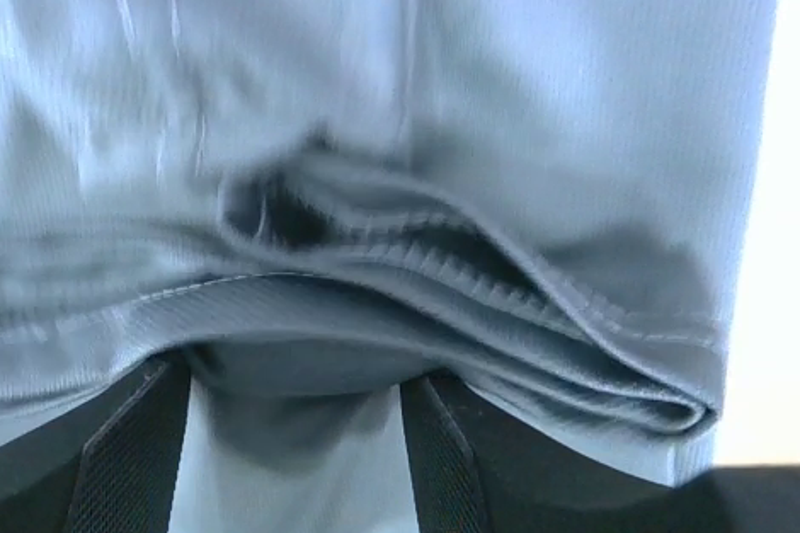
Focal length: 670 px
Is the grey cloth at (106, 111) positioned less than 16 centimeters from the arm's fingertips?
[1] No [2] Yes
[2]
